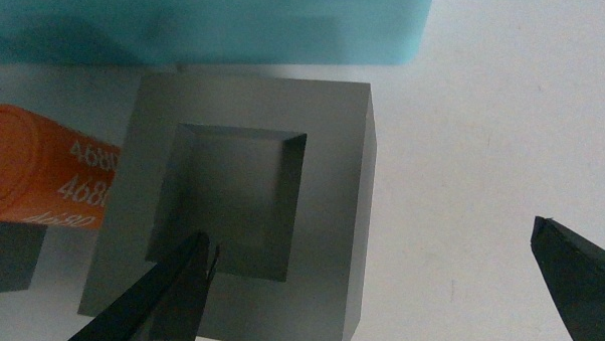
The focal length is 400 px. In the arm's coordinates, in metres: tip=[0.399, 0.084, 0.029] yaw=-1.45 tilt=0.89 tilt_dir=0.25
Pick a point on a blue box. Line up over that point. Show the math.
Blue box: pixel (222, 10)
Going straight down, the gripper lands at: (359, 246)
Offset right in the picture ≈ -0.059 m
Offset up in the picture ≈ 0.104 m
Picture right, in the arm's axes = (cos(yaw), sin(yaw)) = (cos(-1.45), sin(-1.45)) = (0.121, -0.993)
Picture up, in the arm's axes = (-sin(yaw), cos(yaw)) = (0.993, 0.121)
Move = offset right · picture right + offset up · picture up = -0.059 · (0.121, -0.993) + 0.104 · (0.993, 0.121) = (0.096, 0.071) m
New position = tip + move = (0.399, 0.084) + (0.096, 0.071) = (0.495, 0.155) m
Distance to move = √(0.096² + 0.071²) = 0.119 m
Lined up before the move (within 0.02 m)? 0.119 ≥ 0.02, so no
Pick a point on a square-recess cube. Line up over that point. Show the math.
Square-recess cube: pixel (322, 201)
Going straight down, the gripper lands at: (359, 246)
Offset right in the picture ≈ -0.011 m
Offset up in the picture ≈ 0.014 m
Picture right, in the arm's axes = (cos(yaw), sin(yaw)) = (cos(-1.45), sin(-1.45)) = (0.121, -0.993)
Picture up, in the arm's axes = (-sin(yaw), cos(yaw)) = (0.993, 0.121)
Move = offset right · picture right + offset up · picture up = -0.011 · (0.121, -0.993) + 0.014 · (0.993, 0.121) = (0.013, 0.013) m
New position = tip + move = (0.399, 0.084) + (0.013, 0.013) = (0.412, 0.097) m
Distance to move = √(0.013² + 0.013²) = 0.018 m
Lined up before the move (within 0.02 m)? 0.018 < 0.02, so yes
